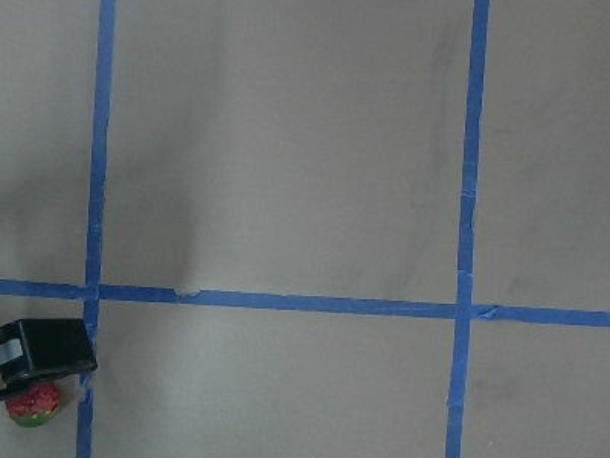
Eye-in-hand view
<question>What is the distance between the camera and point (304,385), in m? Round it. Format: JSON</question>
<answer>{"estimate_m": 0.47}</answer>
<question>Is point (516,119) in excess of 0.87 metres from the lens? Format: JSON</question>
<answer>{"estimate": false}</answer>
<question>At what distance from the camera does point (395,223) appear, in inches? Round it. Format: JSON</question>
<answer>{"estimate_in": 18}</answer>
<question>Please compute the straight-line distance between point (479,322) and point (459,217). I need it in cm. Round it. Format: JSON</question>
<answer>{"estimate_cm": 7}</answer>
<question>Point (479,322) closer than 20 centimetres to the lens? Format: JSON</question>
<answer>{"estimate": false}</answer>
